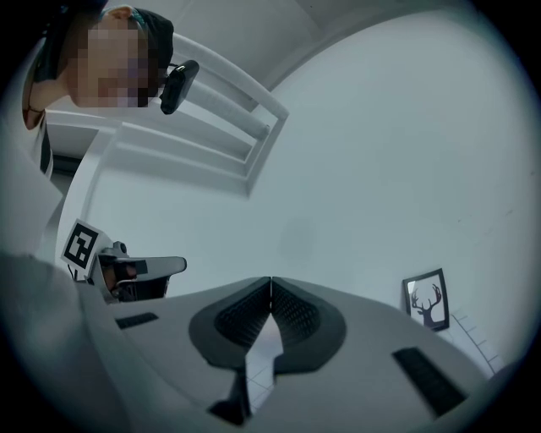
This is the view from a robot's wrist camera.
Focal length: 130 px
Question: is the surface at column 343, row 114 behind the surface at column 198, row 161 depth-wise
Answer: no

Question: Is it more than 1 meter from the camera to the surface at column 220, row 104?
Answer: no

Question: Find the depth of the surface at column 191, row 228. A rough figure will do.
Answer: 0.61 meters

